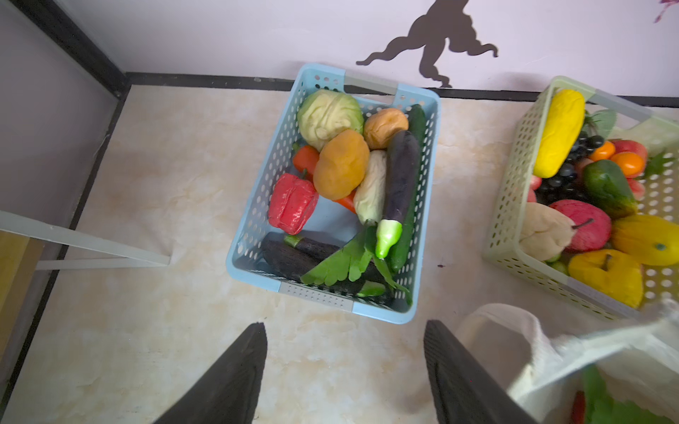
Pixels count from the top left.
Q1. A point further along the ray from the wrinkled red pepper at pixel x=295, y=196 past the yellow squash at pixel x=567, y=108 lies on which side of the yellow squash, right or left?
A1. right

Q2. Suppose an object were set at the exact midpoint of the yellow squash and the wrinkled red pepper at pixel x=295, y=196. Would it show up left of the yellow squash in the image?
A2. yes

